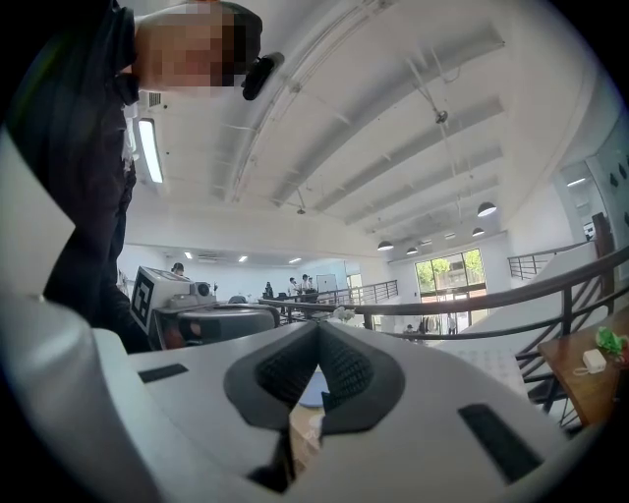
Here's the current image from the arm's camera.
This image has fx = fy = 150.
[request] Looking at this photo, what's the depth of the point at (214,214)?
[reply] 3.15 m
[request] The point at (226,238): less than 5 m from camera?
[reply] yes
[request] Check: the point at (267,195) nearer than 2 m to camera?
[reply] no
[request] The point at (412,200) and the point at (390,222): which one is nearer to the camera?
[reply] the point at (412,200)
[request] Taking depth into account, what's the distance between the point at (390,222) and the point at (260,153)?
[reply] 5.27 m
